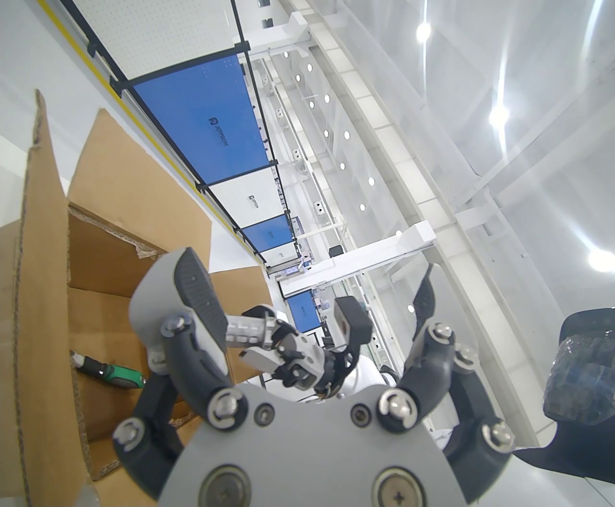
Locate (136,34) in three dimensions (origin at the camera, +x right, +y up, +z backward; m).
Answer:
(-1.311, 1.608, -1.523)

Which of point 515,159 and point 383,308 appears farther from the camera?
point 383,308

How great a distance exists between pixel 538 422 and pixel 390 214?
18.539ft

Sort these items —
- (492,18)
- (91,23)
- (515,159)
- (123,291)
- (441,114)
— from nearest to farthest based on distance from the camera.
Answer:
(123,291) < (91,23) < (492,18) < (515,159) < (441,114)

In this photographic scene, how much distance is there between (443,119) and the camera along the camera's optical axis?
4.547 m

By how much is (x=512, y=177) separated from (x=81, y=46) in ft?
18.687

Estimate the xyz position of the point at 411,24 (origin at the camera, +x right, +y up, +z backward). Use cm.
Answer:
(184.6, 440.8, -408.9)

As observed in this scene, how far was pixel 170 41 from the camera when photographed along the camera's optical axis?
163.5cm

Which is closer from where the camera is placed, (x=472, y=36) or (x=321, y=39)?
(x=472, y=36)

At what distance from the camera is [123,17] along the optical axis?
1.407 m

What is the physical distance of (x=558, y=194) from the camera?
326.9 centimetres

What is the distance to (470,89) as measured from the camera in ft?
12.433

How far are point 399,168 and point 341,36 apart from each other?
161.18 inches

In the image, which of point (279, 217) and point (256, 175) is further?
point (279, 217)

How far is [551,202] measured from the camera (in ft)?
11.172

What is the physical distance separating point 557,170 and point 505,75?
1.668 meters

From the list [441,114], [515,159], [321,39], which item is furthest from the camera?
[321,39]

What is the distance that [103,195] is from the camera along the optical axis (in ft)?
0.782

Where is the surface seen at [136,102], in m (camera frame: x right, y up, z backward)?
(-1.620, 1.366, -1.966)

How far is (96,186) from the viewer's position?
231 millimetres

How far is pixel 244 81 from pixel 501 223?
499.6 centimetres

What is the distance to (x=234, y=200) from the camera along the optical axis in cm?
351.2

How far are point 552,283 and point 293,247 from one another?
16.673 feet
